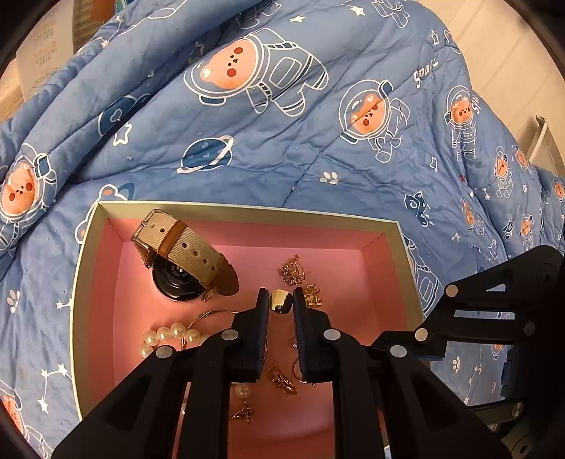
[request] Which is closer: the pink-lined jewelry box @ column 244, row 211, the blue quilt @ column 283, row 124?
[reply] The pink-lined jewelry box.
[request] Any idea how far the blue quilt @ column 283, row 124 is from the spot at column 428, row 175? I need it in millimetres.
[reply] 231 millimetres.
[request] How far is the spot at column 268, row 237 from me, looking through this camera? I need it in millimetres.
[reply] 143 millimetres.
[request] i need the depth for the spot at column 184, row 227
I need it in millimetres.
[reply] 86 millimetres.
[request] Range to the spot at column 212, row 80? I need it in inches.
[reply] 4.8 inches.
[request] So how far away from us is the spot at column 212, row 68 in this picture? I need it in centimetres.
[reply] 11.7 centimetres.
